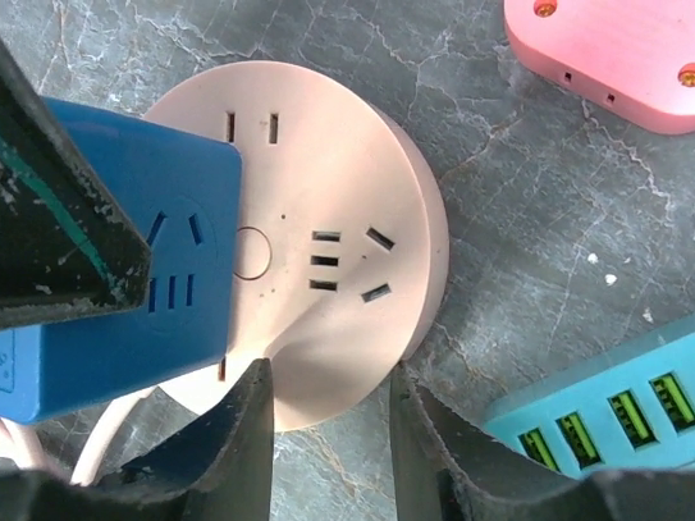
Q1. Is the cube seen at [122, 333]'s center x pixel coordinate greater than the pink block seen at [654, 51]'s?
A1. no

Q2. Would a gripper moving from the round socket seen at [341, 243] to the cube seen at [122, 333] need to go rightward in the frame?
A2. no

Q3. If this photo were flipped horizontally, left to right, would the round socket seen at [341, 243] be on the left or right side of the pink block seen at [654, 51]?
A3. right

